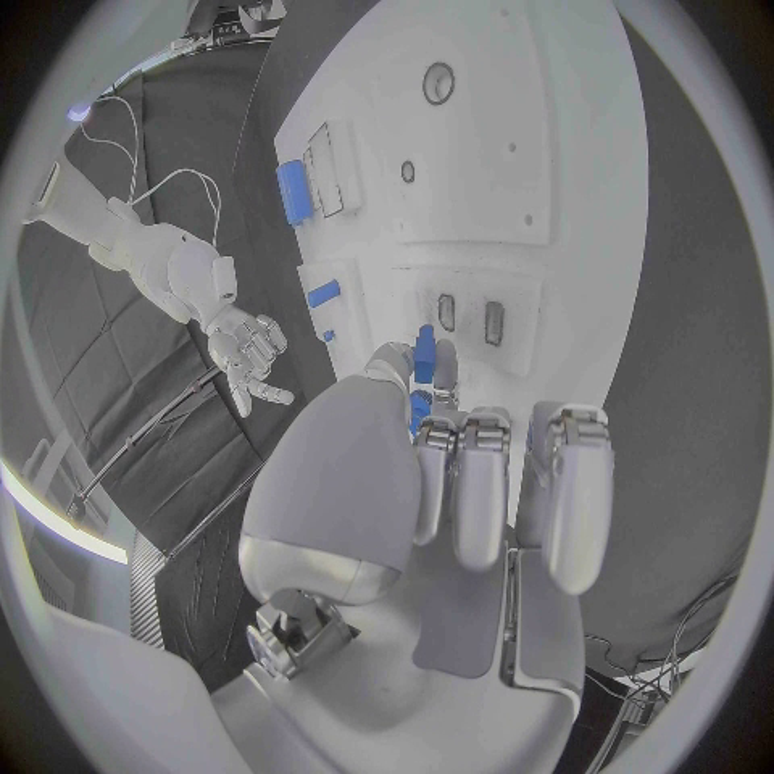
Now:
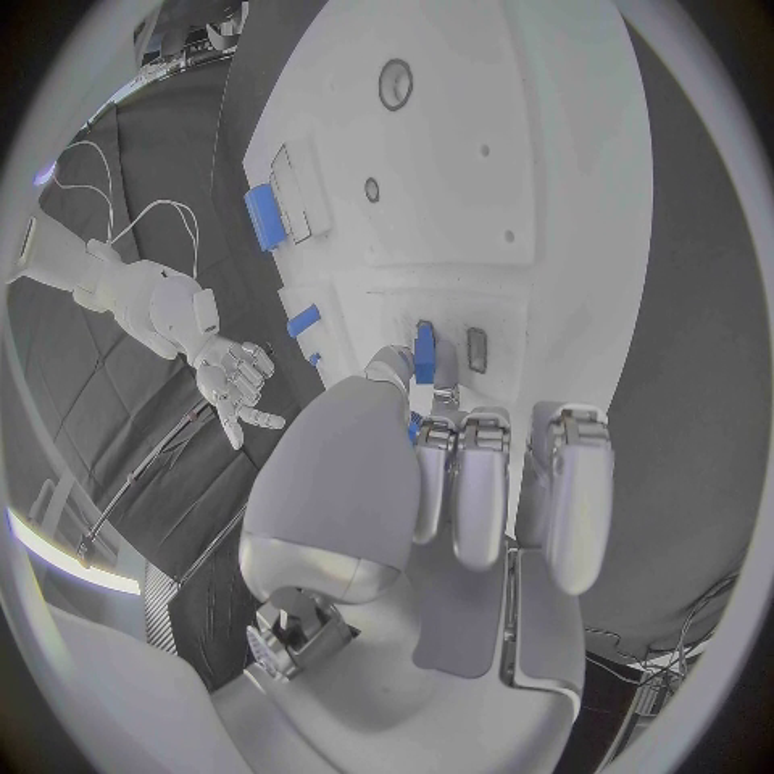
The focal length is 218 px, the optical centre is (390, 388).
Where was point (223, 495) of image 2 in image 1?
[219, 473]
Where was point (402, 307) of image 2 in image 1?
[426, 281]
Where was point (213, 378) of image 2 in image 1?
[226, 345]
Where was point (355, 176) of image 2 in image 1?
[392, 159]
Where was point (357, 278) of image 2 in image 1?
[382, 254]
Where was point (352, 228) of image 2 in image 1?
[383, 206]
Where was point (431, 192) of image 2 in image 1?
[462, 178]
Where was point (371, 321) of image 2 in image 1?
[392, 297]
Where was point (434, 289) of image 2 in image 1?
[457, 266]
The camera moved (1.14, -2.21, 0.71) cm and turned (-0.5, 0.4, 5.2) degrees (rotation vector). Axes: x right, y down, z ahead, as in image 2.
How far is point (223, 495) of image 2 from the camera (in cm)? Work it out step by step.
Same point in image 1: (219, 473)
Lens distortion: too large to triangulate
Depth ≈ 91.6 cm
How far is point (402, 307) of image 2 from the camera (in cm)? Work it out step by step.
Same point in image 1: (426, 281)
Lens distortion: too large to triangulate
Depth ≈ 14.6 cm
